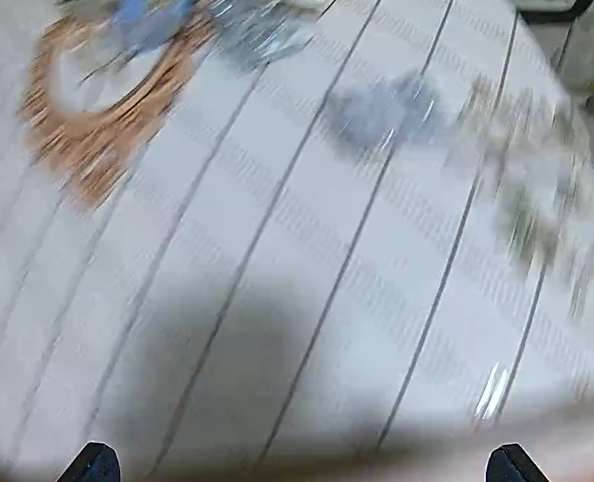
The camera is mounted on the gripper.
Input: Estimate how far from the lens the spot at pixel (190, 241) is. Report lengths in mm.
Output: ~269 mm
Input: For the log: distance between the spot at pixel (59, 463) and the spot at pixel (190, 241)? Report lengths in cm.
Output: ~17.1 cm
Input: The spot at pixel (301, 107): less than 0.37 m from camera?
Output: yes
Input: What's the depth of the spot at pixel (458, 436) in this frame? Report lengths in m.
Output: ~0.204 m
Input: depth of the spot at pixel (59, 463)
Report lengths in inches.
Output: ~9.1 in
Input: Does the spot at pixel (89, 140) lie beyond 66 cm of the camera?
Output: no
